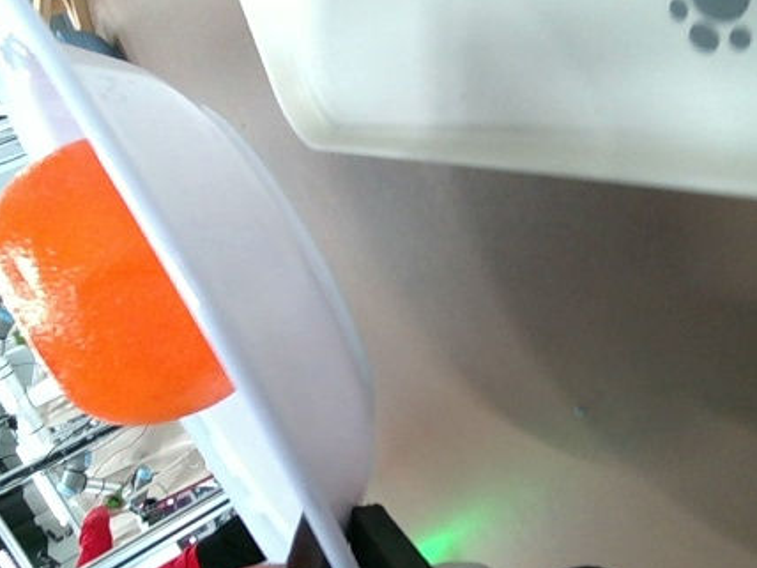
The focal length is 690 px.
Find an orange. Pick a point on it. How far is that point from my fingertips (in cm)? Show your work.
Where the fingertips would meet: at (355, 531), depth ≈ 16.4 cm
Orange: at (84, 284), depth ≈ 14.5 cm
Ahead = object depth - fingertip depth = 14.5 - 16.4 = -1.9 cm
Right of the fingertips ≈ -5.7 cm
Down from the fingertips ≈ -5.9 cm
Straight-line distance = sqrt(ahead^2 + right^2 + down^2) = sqrt((-1.9)^2 + (-5.7)^2 + (-5.9)^2) = 8.4 cm
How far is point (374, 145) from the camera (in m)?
0.318
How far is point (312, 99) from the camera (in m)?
0.364
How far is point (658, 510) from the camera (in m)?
0.259
